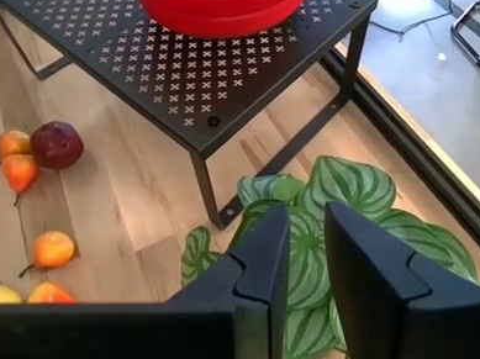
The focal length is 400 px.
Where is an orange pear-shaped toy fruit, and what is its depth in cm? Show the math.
Pixel: (53, 247)
Edges: (40, 236), (49, 267)
Apparent span = sqrt((49 - 40)**2 + (267 - 236)**2) = 32 px
Real span ~ 2.8 cm
Distance = focal length * real span / apparent span = 400 * 2.8 / 32 = 35.0 cm
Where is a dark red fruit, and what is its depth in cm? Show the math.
Pixel: (57, 142)
Edges: (35, 156), (78, 135)
Apparent span = sqrt((78 - 35)**2 + (156 - 135)**2) = 48 px
Real span ~ 4.5 cm
Distance = focal length * real span / apparent span = 400 * 4.5 / 48 = 37.5 cm
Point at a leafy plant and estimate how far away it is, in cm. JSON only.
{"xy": [353, 183], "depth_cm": 23.9}
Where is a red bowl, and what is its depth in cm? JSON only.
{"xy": [215, 0], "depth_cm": 25.5}
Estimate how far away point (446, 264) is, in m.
0.214
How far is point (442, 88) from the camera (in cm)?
162.9
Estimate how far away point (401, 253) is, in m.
0.074
